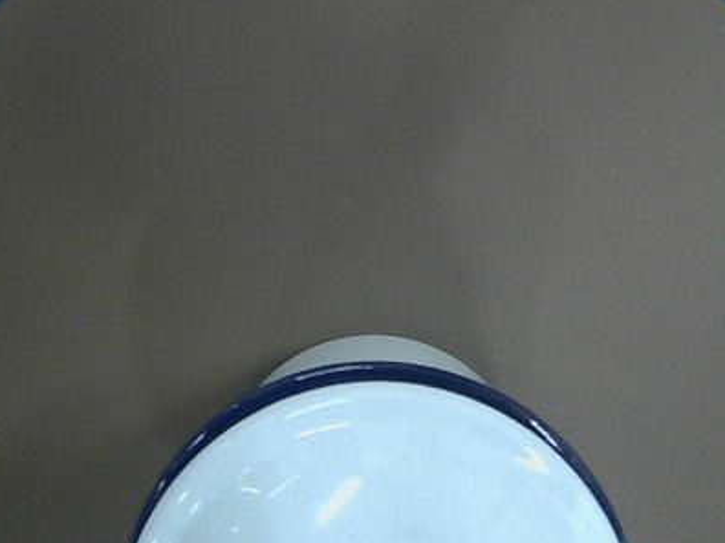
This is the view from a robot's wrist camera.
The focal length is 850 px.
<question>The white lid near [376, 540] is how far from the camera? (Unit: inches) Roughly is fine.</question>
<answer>about 6 inches</answer>
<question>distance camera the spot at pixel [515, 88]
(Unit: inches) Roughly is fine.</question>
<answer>about 11 inches</answer>
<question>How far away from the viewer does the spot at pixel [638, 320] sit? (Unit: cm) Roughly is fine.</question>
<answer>about 28 centimetres</answer>
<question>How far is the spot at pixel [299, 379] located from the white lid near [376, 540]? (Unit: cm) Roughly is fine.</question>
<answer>about 3 centimetres</answer>
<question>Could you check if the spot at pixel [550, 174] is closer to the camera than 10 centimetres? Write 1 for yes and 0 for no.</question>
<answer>0</answer>
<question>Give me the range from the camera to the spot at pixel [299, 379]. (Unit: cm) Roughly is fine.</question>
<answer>about 17 centimetres</answer>
